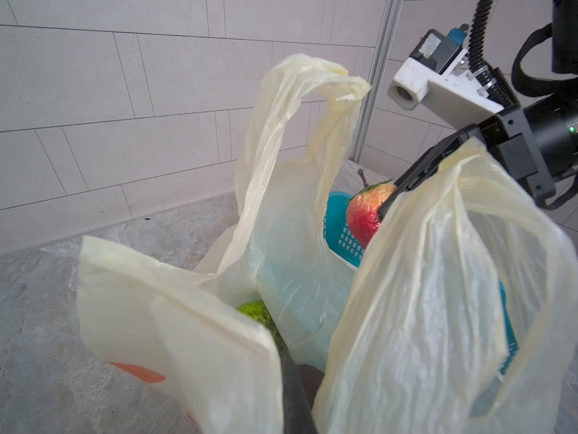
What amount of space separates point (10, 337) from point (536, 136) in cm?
60.2

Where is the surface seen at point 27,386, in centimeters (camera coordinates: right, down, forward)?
(-30.7, 18.5, 26.5)

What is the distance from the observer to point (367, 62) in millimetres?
739

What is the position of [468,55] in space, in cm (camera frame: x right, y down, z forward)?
(14.3, -12.0, 20.3)

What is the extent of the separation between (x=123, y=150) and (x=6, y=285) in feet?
0.91

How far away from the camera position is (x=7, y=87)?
355 millimetres

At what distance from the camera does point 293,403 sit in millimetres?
60

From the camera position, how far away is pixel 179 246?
45.0 cm

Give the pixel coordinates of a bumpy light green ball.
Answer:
[254,311]

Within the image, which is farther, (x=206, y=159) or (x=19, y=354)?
(x=206, y=159)

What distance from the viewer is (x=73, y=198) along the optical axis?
18.30 inches

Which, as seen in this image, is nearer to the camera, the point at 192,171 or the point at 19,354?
the point at 19,354

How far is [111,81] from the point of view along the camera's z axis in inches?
16.64

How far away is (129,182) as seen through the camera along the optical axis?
1.683ft

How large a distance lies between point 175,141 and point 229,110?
0.462 ft

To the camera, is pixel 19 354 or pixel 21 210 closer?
pixel 19 354

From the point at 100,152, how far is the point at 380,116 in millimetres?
765

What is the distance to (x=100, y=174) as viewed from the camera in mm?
475
